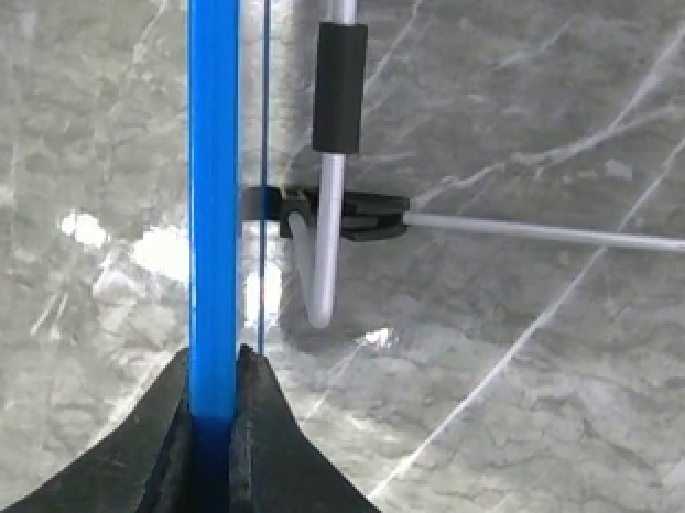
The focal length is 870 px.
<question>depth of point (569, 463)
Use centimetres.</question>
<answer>About 31.8 cm</answer>
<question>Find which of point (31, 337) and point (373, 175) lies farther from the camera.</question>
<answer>Point (31, 337)</answer>
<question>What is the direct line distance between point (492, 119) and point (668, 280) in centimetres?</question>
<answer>About 7.9 cm</answer>
